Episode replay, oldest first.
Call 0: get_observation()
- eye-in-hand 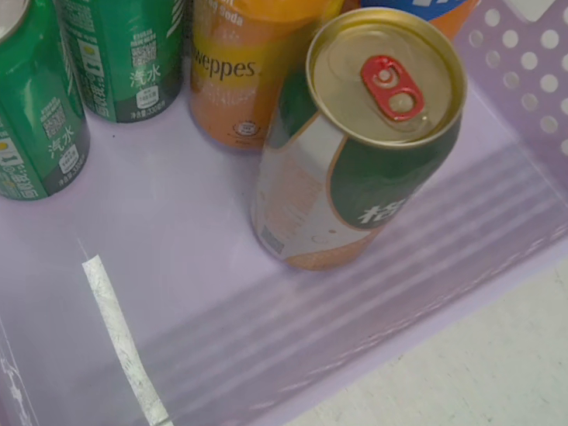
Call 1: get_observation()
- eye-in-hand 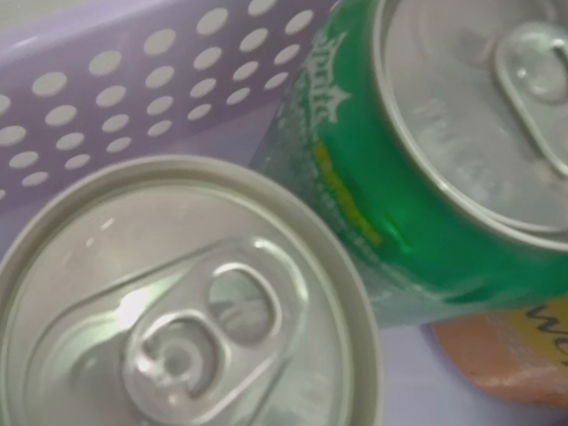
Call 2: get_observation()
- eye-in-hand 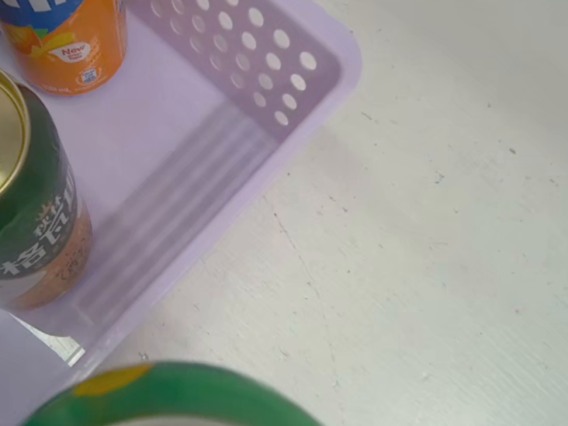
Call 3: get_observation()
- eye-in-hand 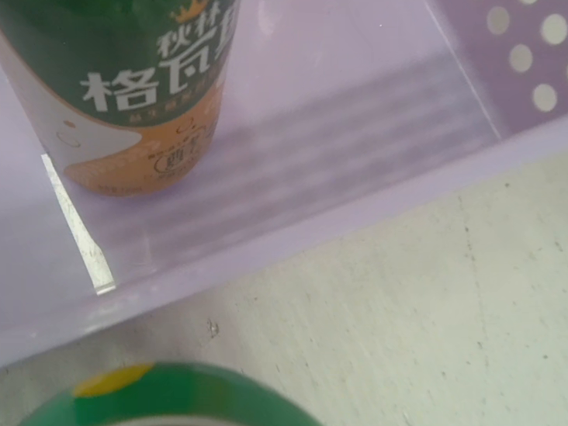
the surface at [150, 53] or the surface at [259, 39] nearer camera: the surface at [150, 53]
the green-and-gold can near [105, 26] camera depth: 0.09 m
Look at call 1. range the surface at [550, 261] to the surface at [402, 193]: 0.02 m
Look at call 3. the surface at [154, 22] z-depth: 0.09 m
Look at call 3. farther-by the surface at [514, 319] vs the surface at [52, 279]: 0.04 m
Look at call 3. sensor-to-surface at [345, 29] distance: 0.22 m
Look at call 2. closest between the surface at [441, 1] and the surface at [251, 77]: the surface at [251, 77]
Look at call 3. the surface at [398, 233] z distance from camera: 0.20 m
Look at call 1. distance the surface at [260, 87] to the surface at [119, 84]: 0.06 m
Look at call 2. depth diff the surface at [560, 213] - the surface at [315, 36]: 0.10 m
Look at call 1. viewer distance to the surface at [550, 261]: 0.09 m
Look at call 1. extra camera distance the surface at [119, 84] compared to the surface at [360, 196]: 0.04 m
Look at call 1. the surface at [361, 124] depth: 0.09 m
